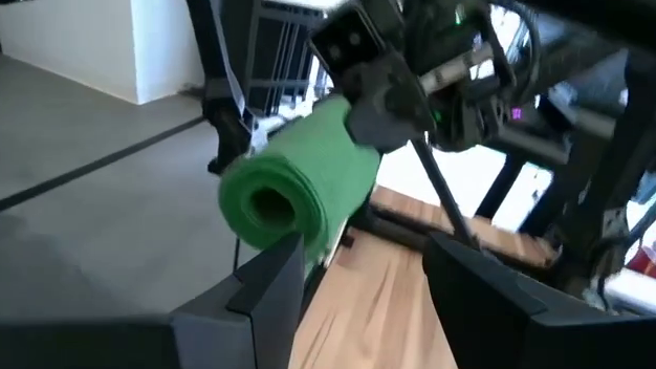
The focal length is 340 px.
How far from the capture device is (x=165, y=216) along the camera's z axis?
1.582 metres

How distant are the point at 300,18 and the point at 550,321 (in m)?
2.717

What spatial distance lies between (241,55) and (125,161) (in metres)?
1.040

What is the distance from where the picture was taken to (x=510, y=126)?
2.659ft

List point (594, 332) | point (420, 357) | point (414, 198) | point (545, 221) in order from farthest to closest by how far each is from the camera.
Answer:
1. point (545, 221)
2. point (414, 198)
3. point (420, 357)
4. point (594, 332)

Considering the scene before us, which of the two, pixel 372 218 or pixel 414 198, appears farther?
pixel 414 198

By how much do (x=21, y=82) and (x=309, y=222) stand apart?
124.87 inches

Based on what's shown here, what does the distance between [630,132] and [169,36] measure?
2.733 meters

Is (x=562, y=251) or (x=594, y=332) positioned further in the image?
(x=562, y=251)

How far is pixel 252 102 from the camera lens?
2585 mm

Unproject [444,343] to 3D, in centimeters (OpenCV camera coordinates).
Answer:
(14.8, 20.2, 42.4)

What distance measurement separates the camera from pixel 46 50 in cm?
245.9

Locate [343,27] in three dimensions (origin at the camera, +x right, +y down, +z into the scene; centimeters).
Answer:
(1.1, -11.3, 24.5)

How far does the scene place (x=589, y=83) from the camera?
85.8 centimetres

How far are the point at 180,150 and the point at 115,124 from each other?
49.9 centimetres

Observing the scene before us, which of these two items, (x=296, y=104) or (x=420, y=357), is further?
(x=296, y=104)

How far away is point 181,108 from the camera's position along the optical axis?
2.588m

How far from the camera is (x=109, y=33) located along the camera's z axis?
2244 millimetres

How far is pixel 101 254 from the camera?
1.331 m

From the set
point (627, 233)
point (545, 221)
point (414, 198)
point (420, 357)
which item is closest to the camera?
point (420, 357)

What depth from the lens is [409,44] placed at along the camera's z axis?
0.234 meters

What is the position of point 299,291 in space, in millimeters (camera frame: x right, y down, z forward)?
(-8, 31, 96)

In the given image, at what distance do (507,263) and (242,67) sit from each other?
2243 millimetres
